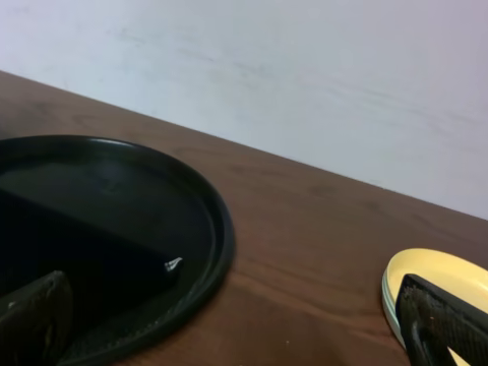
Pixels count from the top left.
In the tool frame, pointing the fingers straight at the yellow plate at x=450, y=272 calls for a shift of 260 millimeters to the right and 188 millimeters down.
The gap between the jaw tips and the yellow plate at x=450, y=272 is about 399 millimeters.
